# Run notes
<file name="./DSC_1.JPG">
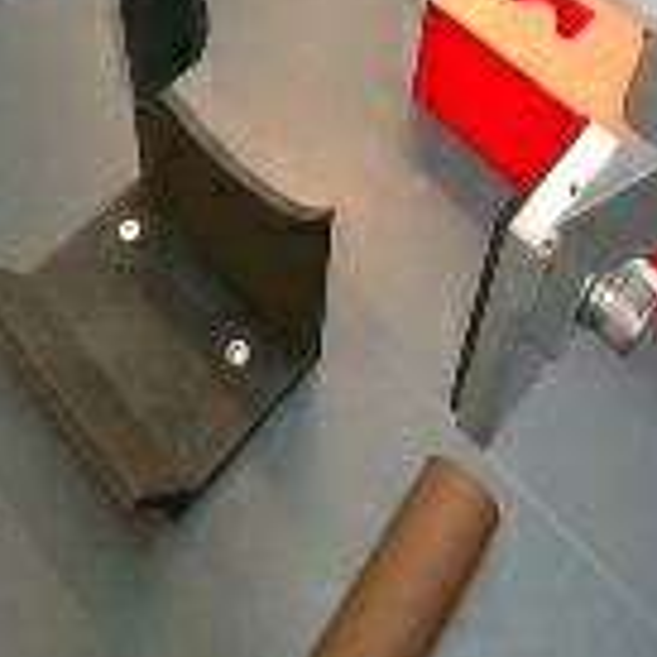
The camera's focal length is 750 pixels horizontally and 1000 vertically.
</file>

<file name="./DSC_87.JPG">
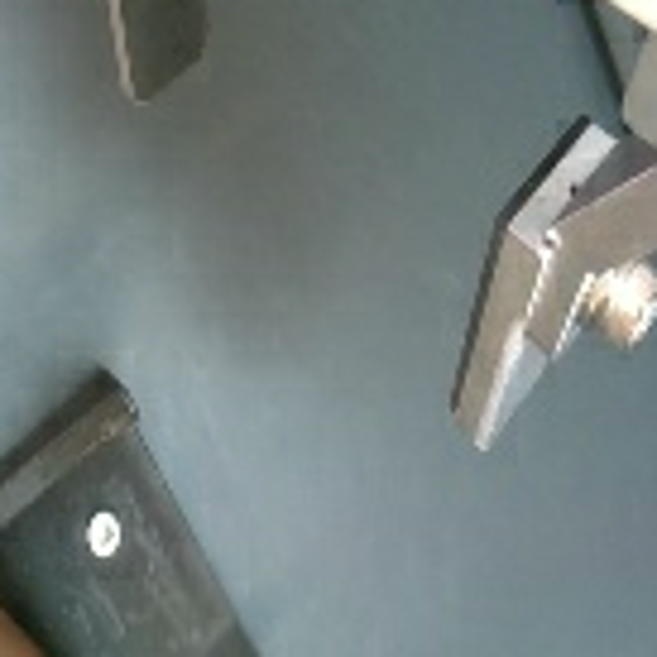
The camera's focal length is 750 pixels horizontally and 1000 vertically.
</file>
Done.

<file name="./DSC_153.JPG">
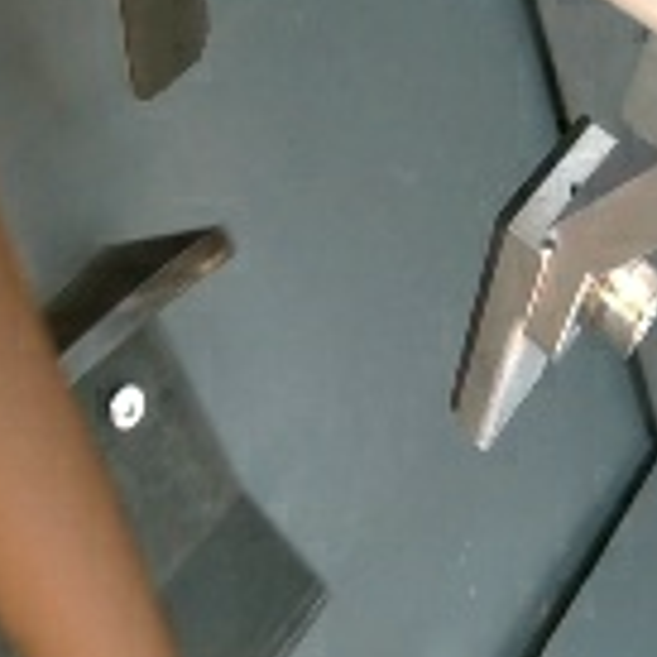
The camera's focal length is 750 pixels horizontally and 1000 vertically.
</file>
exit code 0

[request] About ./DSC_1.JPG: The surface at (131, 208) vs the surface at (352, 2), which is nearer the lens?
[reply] The surface at (131, 208).
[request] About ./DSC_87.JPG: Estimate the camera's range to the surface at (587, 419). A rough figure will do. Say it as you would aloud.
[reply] Thirty centimetres.
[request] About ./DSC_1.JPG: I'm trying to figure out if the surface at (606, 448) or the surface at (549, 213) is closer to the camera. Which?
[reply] The surface at (549, 213).
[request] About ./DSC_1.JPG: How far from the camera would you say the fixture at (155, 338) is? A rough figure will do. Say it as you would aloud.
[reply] Thirty-three centimetres.
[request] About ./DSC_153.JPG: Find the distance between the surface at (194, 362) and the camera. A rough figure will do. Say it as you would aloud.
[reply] Twenty-five centimetres.
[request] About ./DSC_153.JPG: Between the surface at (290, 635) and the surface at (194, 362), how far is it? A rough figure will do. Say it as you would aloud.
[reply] Seven centimetres.
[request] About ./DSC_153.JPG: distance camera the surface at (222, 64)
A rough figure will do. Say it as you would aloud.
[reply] Twenty-six centimetres.
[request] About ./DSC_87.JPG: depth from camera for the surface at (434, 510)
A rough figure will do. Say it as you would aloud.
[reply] Twenty-eight centimetres.
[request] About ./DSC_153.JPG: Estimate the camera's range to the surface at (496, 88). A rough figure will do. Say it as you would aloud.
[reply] Thirty-four centimetres.
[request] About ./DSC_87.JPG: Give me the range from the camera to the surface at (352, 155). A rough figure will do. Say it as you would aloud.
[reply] Twenty-seven centimetres.
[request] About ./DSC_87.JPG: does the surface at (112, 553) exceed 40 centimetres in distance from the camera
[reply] No.
